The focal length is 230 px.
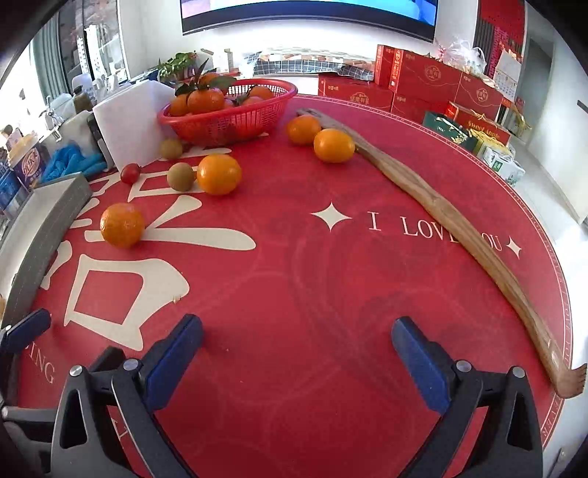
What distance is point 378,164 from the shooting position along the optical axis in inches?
7.73

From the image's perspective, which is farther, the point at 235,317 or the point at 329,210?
the point at 329,210

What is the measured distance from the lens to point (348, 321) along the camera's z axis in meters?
0.116

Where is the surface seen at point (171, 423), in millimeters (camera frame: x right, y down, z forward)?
(-65, 89, 79)

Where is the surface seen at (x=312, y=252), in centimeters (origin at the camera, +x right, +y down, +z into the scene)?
(1.0, 0.0, 14.3)

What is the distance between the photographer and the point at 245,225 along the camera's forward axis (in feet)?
0.510

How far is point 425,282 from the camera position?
0.129 m

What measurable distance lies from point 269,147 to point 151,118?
0.145 metres

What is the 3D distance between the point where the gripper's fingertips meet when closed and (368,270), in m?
0.050

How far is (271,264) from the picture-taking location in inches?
5.39

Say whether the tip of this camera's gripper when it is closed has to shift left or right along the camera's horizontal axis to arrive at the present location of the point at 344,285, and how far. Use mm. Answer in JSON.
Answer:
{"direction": "right", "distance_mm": 27}

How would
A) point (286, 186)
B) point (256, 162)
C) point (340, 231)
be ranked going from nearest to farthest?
point (340, 231) → point (286, 186) → point (256, 162)

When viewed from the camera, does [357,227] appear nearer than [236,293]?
No

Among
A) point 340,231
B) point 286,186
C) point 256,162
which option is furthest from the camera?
point 256,162

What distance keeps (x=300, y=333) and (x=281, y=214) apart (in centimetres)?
8.5

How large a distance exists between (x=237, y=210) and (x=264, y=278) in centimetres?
6.3

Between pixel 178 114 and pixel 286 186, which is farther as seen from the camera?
pixel 178 114

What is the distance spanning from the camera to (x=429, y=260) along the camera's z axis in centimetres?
13.9

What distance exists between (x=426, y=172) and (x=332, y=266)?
16.5cm

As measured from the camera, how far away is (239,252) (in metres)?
0.142

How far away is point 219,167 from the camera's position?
0.153m

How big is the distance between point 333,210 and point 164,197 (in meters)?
0.149

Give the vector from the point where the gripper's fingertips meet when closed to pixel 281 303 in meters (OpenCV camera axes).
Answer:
(-0.009, -0.008, -0.007)

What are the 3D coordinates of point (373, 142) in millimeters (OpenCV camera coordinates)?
(92, -130, 237)

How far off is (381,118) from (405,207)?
21.4 cm

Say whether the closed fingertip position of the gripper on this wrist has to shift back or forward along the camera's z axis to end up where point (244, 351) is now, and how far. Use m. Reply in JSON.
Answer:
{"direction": "back", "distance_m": 0.023}

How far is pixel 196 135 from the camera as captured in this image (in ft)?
0.657
